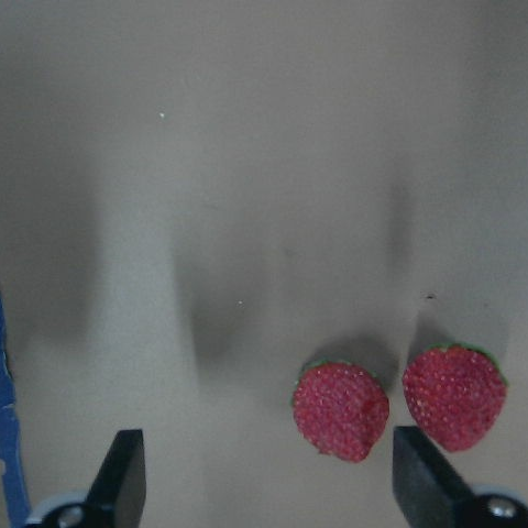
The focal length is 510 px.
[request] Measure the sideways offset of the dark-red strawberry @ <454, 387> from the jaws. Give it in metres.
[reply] right 0.06
